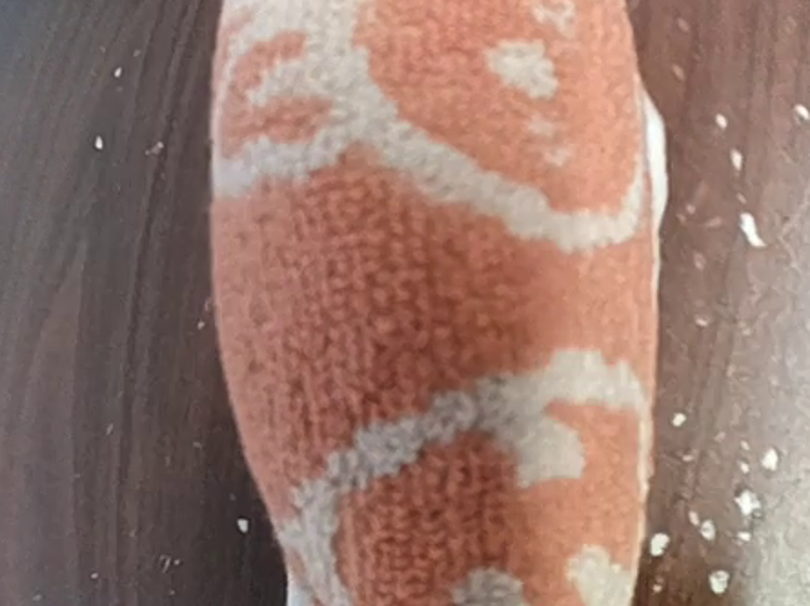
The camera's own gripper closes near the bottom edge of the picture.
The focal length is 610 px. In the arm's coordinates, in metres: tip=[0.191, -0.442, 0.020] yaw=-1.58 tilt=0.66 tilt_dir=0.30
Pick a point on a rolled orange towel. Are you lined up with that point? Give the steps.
Rolled orange towel: at (437, 297)
Going straight down, the gripper lands at: (490, 579)
Gap right in the picture ≈ 0.009 m (as if seen from straight overhead; perspective puts the point's pixel left of the landing spot)
Gap up in the picture ≈ 0.042 m
Picture right, in the arm's axes = (cos(yaw), sin(yaw)) = (cos(-1.58), sin(-1.58)) = (-0.009, -1.000)
Picture up, in the arm's axes = (-sin(yaw), cos(yaw)) = (1.000, -0.009)
Move = gap right × picture right + gap up × picture up = 0.009 × (-0.009, -1.000) + 0.042 × (1.000, -0.009) = (0.042, -0.009) m
Target = tip + move = (0.191, -0.442) + (0.042, -0.009) = (0.233, -0.451) m
Length of the move = √(0.042² + (-0.009)²) = 0.043 m
Lined up (within 0.02 m)? 0.043 ≥ 0.02, so no
